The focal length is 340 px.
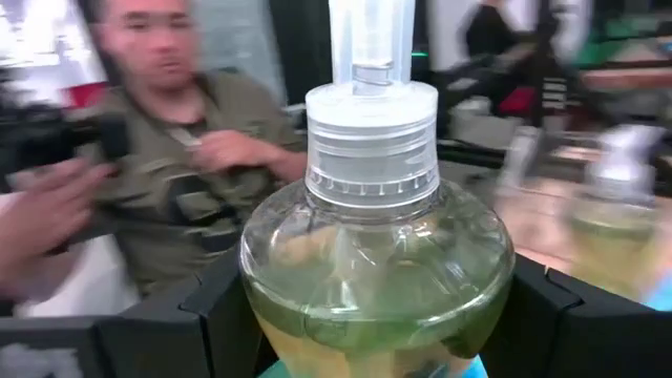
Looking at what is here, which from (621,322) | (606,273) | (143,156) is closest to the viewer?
(621,322)

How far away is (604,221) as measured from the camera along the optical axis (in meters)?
0.252

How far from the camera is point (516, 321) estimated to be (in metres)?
0.072

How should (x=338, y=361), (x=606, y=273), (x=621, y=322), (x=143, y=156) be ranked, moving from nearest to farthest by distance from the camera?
(x=621, y=322), (x=338, y=361), (x=606, y=273), (x=143, y=156)

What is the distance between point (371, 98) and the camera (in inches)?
2.85

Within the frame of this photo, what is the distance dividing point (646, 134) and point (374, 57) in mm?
292

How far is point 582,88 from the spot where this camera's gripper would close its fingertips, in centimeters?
70.9

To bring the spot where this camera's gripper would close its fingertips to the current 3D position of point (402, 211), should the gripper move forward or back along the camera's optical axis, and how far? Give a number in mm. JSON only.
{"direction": "back", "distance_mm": 34}

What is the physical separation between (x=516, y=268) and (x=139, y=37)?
23.21 inches

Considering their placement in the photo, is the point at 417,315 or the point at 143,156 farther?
the point at 143,156

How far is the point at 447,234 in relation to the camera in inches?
2.98

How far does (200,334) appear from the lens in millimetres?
59

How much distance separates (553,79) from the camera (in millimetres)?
637

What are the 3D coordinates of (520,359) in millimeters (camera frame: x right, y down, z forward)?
(39, 36, 71)

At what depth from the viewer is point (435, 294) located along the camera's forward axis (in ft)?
0.227

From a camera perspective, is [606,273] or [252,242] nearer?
[252,242]

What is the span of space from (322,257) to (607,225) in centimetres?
26.8

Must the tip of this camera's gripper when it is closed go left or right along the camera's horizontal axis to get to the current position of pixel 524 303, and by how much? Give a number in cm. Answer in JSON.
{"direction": "right", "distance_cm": 2.8}

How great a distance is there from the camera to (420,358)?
0.071 m

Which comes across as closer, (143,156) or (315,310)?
(315,310)

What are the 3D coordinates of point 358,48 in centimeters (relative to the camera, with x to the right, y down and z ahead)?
(0.5, -2.8, 7.1)

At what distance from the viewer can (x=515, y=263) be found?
7.6cm

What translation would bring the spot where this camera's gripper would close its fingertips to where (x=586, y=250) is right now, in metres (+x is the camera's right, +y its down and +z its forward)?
(0.187, 0.031, 0.156)

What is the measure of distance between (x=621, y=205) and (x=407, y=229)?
0.836 ft

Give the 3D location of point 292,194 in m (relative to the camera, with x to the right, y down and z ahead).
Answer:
(-0.011, 0.002, 0.089)

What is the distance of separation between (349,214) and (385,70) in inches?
1.24

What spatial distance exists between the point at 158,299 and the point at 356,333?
0.038m
